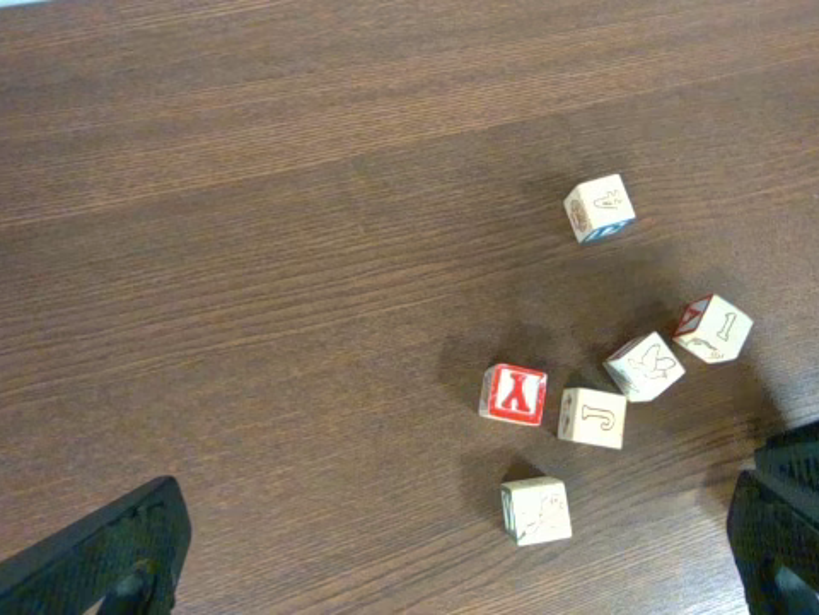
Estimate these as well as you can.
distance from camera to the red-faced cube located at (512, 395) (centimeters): 31
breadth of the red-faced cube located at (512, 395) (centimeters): 3
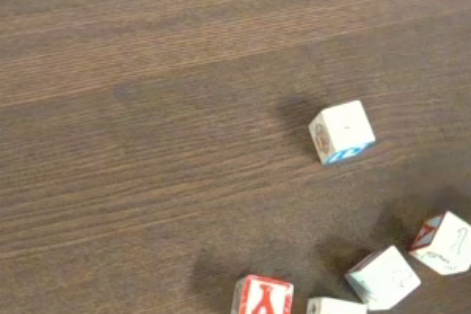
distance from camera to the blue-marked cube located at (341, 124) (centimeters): 34
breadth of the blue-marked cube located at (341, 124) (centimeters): 4
